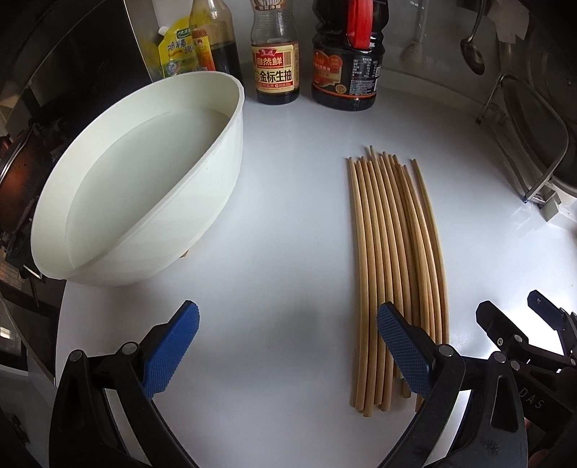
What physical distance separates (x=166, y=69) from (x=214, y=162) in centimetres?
37.9

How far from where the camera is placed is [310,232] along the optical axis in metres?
0.188

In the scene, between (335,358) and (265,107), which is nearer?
(335,358)

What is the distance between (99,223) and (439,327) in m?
0.343

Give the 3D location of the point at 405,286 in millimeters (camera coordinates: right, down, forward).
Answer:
(95, 37, 158)

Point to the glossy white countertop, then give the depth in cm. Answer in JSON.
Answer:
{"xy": [281, 223], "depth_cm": 19.3}

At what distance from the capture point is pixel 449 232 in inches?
7.21

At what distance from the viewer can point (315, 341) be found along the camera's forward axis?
5.86 inches

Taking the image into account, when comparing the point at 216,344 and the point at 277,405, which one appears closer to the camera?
the point at 277,405

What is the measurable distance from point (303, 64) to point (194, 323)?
0.431 meters

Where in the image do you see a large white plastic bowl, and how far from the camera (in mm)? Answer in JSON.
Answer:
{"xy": [144, 180], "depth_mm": 195}

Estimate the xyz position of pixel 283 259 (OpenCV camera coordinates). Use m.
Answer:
(-0.004, 0.016, 0.178)

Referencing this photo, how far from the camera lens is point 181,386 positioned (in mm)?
132

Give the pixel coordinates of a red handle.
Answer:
(360, 28)

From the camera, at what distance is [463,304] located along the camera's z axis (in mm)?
150

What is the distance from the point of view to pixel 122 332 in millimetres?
149

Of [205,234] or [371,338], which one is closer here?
[371,338]

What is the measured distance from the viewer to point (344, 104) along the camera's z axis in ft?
0.862

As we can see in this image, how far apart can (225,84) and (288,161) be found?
11.8cm

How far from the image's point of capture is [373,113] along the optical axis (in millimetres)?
271
